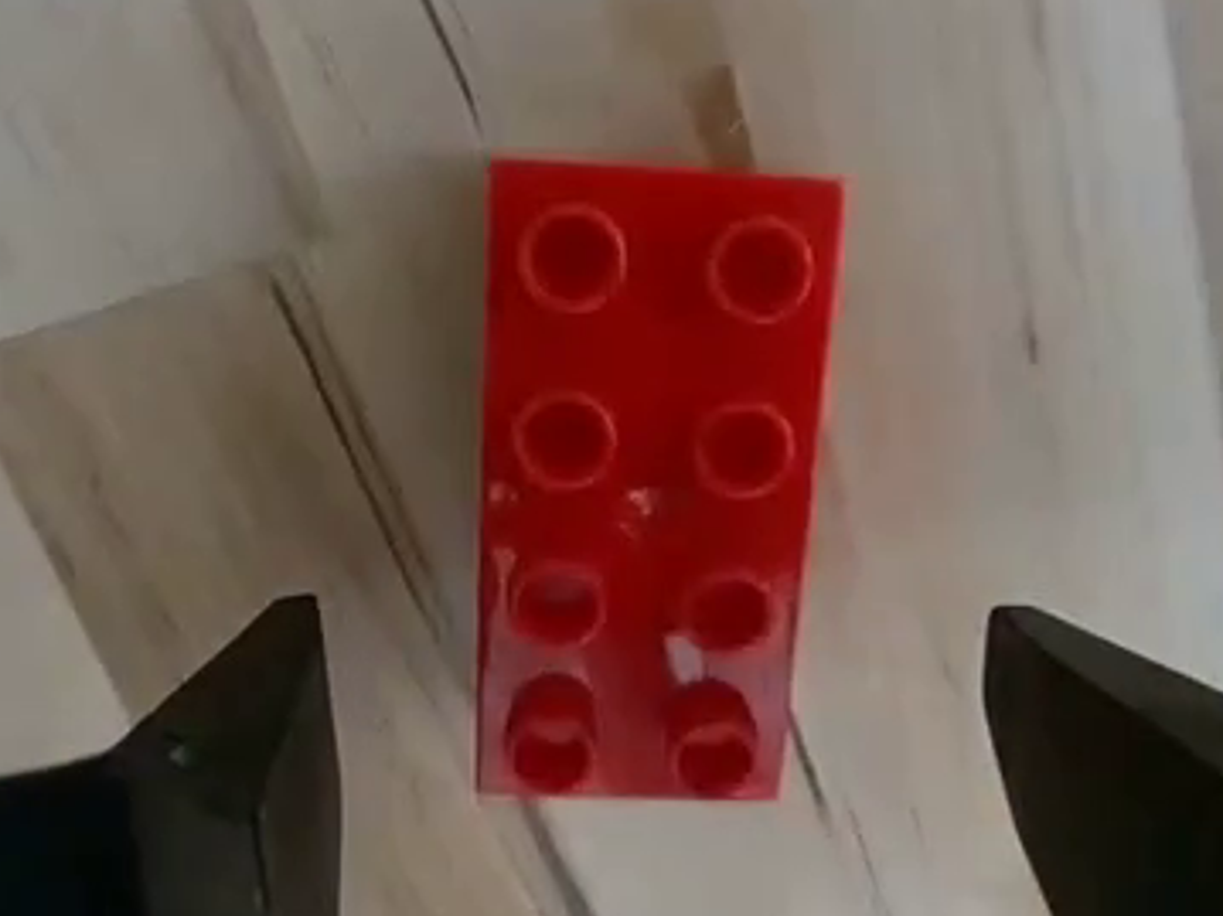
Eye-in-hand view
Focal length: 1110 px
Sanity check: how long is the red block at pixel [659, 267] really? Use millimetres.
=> 60 millimetres
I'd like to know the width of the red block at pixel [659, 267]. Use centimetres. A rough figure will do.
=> 3 centimetres
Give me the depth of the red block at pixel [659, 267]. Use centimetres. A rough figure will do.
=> 10 centimetres
